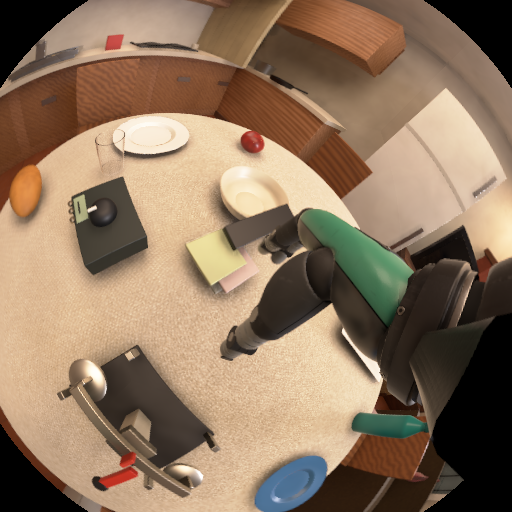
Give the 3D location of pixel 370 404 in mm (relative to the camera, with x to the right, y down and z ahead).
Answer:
(386, 501, 391)

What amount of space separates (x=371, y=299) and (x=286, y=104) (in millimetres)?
2077

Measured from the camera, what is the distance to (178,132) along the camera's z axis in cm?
48.2

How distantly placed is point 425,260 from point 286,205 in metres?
2.120

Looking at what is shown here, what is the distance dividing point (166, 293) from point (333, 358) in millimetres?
435

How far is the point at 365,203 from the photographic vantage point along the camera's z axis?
145.6cm

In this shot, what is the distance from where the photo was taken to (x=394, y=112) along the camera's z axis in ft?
4.063

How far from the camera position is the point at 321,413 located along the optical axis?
0.322m

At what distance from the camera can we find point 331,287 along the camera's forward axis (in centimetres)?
8.6

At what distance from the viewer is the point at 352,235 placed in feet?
0.294

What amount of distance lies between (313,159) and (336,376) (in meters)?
1.408

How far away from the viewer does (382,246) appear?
79 mm

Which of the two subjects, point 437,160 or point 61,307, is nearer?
point 61,307

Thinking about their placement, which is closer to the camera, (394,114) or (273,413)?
(273,413)

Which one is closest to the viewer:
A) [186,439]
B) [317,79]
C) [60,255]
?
[186,439]

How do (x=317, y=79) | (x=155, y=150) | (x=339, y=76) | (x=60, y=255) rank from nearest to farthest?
(x=60, y=255) → (x=155, y=150) → (x=339, y=76) → (x=317, y=79)

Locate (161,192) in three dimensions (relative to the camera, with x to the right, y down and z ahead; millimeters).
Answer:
(-227, -152, 385)

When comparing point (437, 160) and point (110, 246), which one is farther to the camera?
point (437, 160)

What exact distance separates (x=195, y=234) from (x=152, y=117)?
52.3 cm

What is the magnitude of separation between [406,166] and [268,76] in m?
1.767

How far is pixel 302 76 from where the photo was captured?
66.79 inches

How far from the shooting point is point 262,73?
1396mm

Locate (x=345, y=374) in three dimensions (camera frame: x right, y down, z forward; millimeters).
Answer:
(252, 334, 402)
